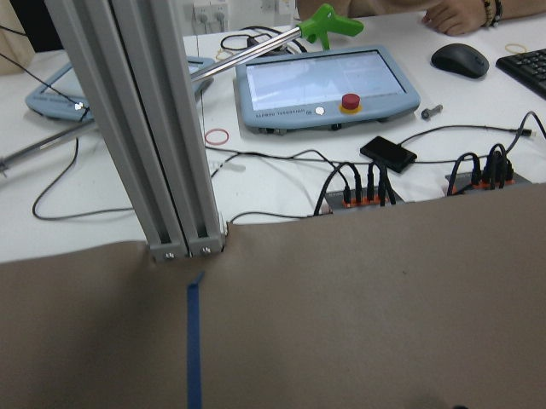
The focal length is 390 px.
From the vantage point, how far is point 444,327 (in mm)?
312

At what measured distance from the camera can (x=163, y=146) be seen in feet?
0.890

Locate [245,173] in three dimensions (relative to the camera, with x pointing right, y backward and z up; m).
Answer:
(-0.044, -0.597, 0.045)

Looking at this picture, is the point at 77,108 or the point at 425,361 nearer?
the point at 425,361

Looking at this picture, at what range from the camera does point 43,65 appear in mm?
850

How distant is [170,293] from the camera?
0.338 meters

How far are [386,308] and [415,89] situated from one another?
0.529 meters

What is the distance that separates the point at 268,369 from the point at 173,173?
0.529ft

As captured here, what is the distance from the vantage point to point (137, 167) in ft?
0.925

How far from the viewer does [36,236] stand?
1.713ft

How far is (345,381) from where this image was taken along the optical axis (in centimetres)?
28.6

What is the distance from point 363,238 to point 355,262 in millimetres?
29

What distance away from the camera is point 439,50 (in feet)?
2.494

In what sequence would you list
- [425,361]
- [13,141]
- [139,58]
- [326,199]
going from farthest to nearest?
[13,141], [326,199], [425,361], [139,58]

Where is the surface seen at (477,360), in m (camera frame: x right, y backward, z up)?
(0.152, -0.294, -0.118)

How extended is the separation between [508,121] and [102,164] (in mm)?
662

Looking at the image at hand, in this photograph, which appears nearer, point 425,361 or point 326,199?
point 425,361

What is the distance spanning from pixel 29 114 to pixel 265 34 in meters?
0.524

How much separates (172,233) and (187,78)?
5.49 inches

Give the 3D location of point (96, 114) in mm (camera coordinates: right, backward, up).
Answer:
(-112, -249, 56)

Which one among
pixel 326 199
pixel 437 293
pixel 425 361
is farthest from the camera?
pixel 326 199

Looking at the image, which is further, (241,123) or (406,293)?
(241,123)

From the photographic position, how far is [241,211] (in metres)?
0.544
